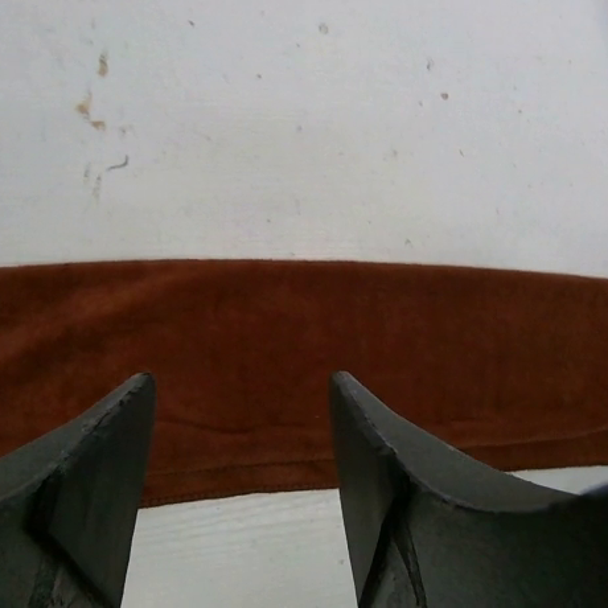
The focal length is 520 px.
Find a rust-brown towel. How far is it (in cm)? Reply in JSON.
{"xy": [529, 369], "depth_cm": 38.5}
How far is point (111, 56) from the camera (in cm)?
33.2
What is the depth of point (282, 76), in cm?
36.5
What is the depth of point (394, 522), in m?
0.079
